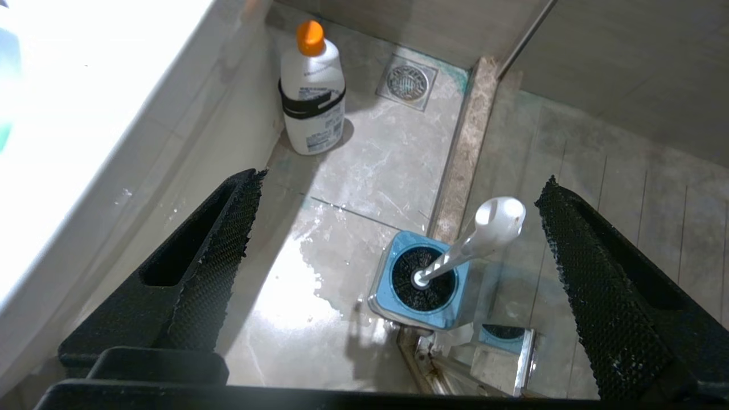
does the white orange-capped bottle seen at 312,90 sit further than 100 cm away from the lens nope
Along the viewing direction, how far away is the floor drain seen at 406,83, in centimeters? 71.6 cm
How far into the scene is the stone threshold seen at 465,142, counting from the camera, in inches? 25.3 in
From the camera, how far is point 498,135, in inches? 25.5 in
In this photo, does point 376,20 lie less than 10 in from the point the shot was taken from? nope
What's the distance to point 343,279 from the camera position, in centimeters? 60.3 cm
